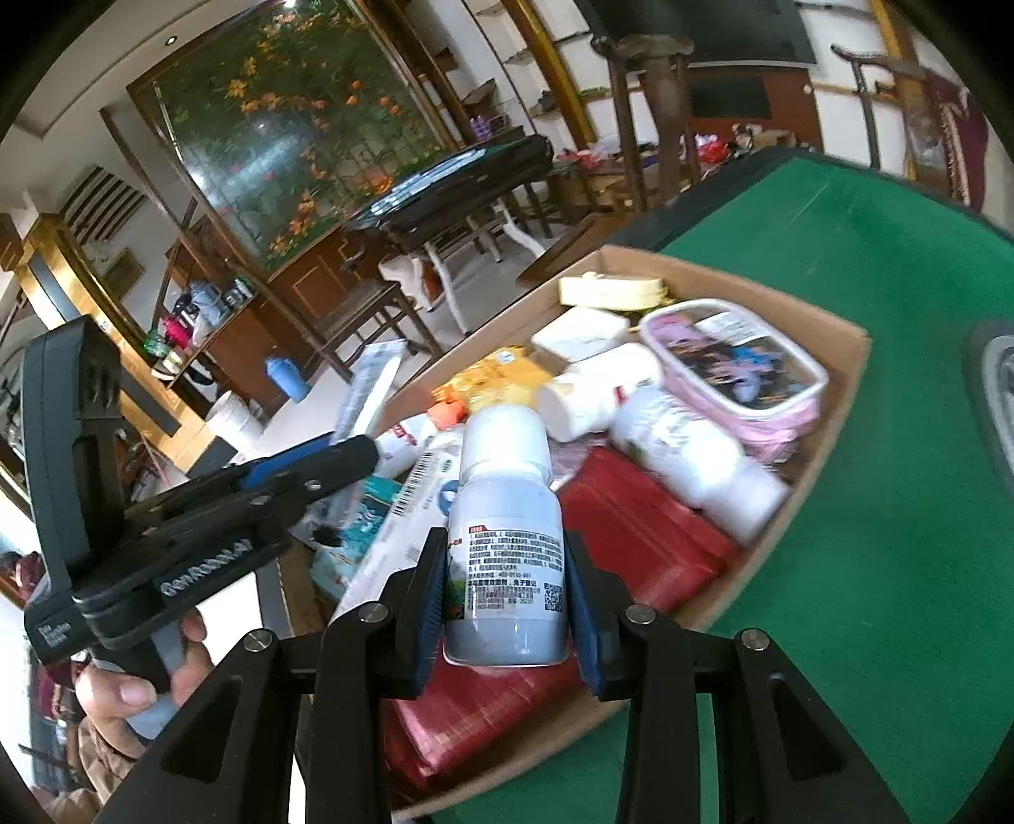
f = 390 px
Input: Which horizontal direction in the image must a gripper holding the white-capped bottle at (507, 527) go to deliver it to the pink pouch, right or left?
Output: right
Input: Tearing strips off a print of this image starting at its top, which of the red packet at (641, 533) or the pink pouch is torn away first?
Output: the pink pouch
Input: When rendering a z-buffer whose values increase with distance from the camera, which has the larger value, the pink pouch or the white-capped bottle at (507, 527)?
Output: the pink pouch
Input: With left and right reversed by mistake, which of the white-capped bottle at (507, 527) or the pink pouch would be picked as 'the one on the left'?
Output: the pink pouch
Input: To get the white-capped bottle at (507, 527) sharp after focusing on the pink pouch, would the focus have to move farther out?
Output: no
